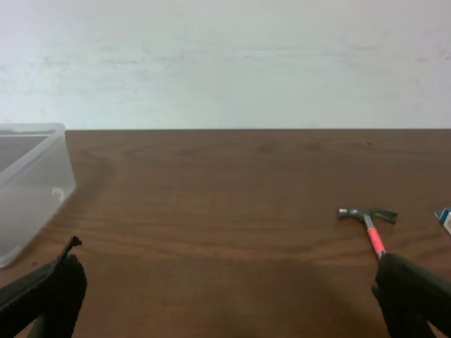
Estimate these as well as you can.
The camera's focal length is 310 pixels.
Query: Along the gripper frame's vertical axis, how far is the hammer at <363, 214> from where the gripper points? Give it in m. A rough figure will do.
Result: The up/down move of the end effector in its own frame that lines it up with the hammer at <363, 214> is 0.13 m down.
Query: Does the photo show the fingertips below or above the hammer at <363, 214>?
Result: The fingertips appear below the hammer at <363, 214> in the photo.
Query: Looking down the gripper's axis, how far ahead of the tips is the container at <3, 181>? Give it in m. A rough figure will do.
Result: Roughly 0.19 m ahead of the tips.
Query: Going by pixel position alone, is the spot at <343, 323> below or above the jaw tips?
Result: In the photo, the spot at <343, 323> is below the jaw tips.
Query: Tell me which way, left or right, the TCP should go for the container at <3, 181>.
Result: It's left for the container at <3, 181>.
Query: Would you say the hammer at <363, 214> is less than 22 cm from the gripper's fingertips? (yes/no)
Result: No.
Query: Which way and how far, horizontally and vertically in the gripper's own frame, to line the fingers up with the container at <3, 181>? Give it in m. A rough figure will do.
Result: Move the gripper 0.22 m to the left and 0.07 m down.
